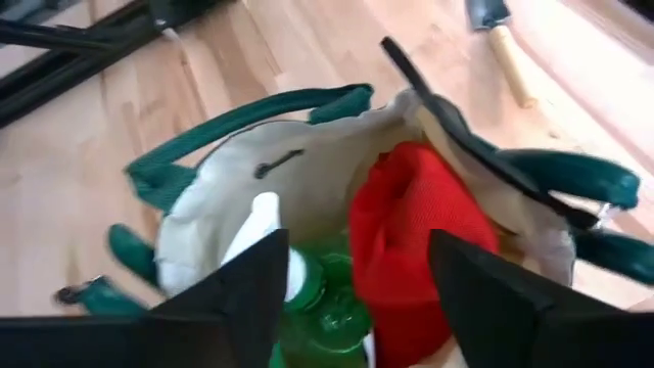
### Looking through the gripper camera, what's the vertical distance between the gripper's aim line and the wooden handle in cm?
up by 7.2 cm

### Looking through the gripper camera, what's the vertical distance between the gripper's aim line and the red knit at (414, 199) in cm?
up by 0.5 cm

### Relative to my gripper, is the red knit on the left or the right?
right

### From the wrist camera view, is the wooden handle on the gripper's left side?
no

### 4 cm forward along the gripper axis — would that still leave it short of the red knit?
no

### Teleop check — nudging the hand 9.7 cm forward, would it still be short of the wooden handle?
yes

